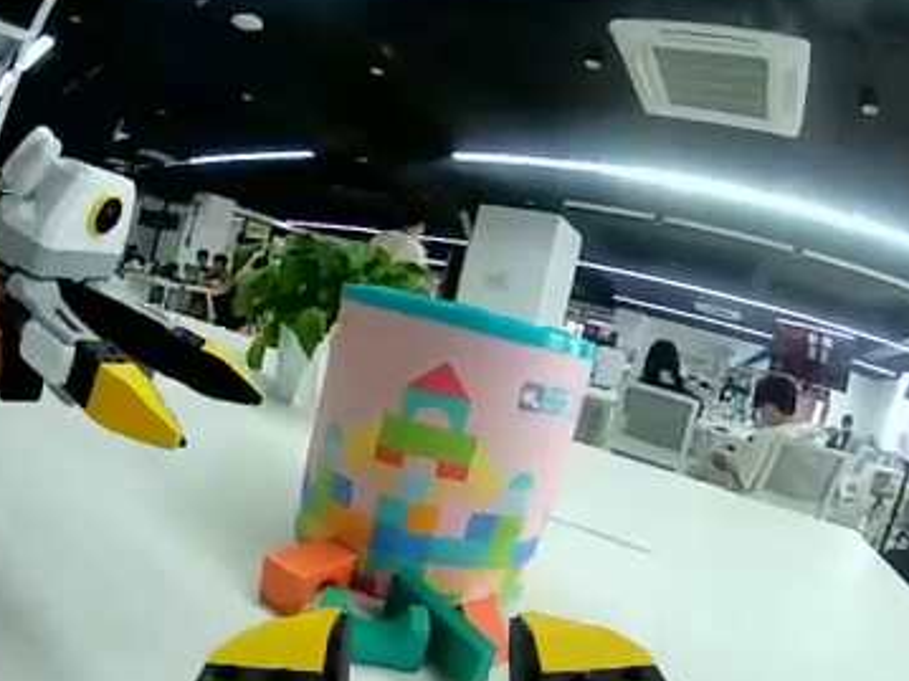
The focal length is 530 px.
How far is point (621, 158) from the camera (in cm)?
371.0
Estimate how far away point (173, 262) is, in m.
5.568
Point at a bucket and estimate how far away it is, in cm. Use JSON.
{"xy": [449, 403], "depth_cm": 32.3}
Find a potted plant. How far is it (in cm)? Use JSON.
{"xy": [292, 292], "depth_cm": 79.3}
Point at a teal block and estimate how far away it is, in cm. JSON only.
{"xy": [459, 651], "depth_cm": 25.8}
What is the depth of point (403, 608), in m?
0.302
